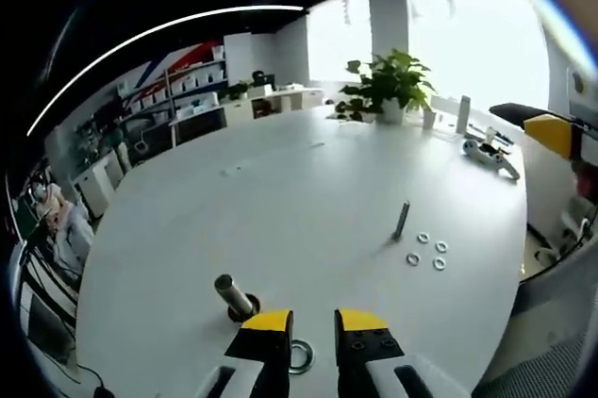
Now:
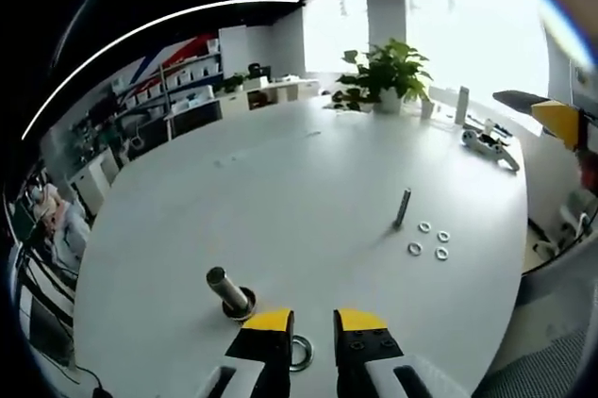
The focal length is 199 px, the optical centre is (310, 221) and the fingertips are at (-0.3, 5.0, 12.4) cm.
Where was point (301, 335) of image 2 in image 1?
[302, 340]
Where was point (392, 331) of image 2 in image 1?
[393, 332]
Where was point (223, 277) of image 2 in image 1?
[230, 284]
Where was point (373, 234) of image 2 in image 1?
[375, 244]
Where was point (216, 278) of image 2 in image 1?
[224, 285]
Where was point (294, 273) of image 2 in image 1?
[298, 281]
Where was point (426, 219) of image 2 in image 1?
[425, 230]
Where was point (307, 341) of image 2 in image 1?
[308, 346]
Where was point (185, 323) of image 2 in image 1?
[189, 328]
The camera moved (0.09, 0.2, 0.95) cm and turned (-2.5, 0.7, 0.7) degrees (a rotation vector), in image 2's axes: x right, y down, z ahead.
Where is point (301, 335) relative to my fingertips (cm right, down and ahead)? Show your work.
Match in image 1: (302, 340)
Lens distortion: too large to triangulate
Estimated depth ≈ 16.0 cm
Right of the camera ≈ -0.8 cm
Down from the camera ≈ 10.3 cm
Offset = (right, down, depth) − fingertips = (-0.8, 10.3, 16.0) − (-0.3, 5.0, 12.4) = (-0.5, 5.3, 3.6) cm
Between the fingers? no
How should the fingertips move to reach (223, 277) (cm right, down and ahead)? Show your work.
Match in image 1: (230, 284)
Lens distortion: small
Without the rotation = (230, 284) rotated by (2.5, -0.7, -0.7) degrees = (229, 276)
Parallax in x = 229 − 223 = 6 px, too small to triangulate
Estimated depth ≈ 13.7 cm
Right of the camera ≈ -6.6 cm
Down from the camera ≈ 4.3 cm
Offset = (right, down, depth) − fingertips = (-6.6, 4.3, 13.7) − (-0.3, 5.0, 12.4) = (-6.3, -0.7, 1.3) cm
Between the fingers? no
